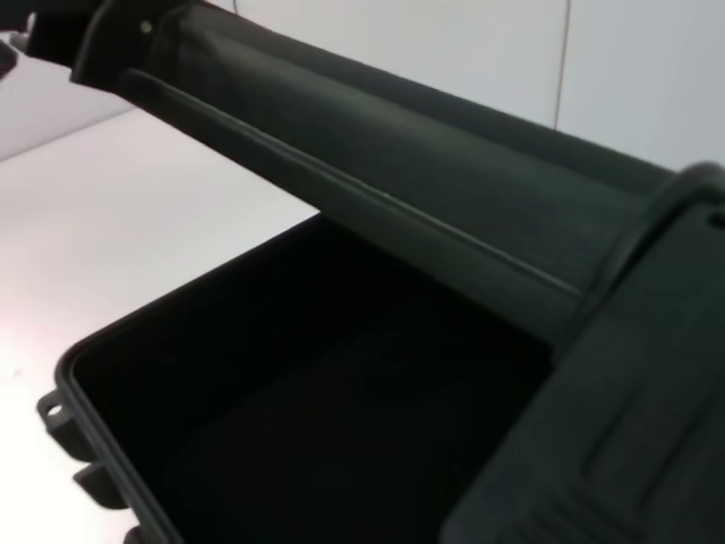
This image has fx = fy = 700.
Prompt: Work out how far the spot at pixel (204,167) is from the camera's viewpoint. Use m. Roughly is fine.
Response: 0.53 m

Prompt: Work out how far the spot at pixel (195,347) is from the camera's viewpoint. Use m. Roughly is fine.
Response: 0.33 m

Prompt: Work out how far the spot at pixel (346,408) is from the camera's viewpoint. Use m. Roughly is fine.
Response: 0.37 m

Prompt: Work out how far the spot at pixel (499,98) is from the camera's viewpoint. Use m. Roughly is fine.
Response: 0.49 m

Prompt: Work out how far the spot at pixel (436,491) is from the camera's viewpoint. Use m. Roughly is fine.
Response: 0.33 m

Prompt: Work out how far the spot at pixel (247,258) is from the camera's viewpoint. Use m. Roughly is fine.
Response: 0.33 m

